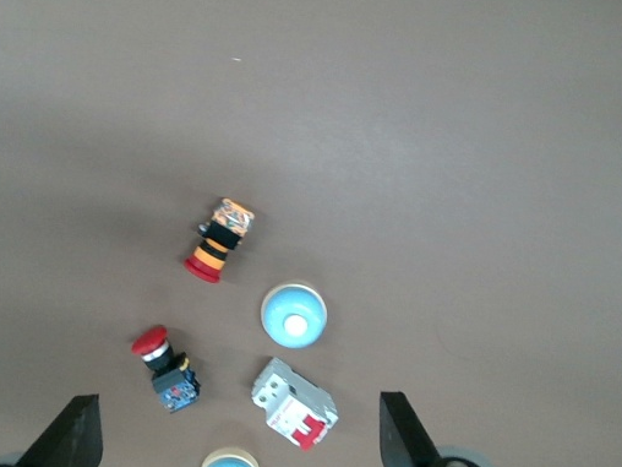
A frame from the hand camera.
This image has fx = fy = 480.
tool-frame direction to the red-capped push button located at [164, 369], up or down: down
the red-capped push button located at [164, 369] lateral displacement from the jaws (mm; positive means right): -90
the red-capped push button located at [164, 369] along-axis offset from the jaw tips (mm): 287
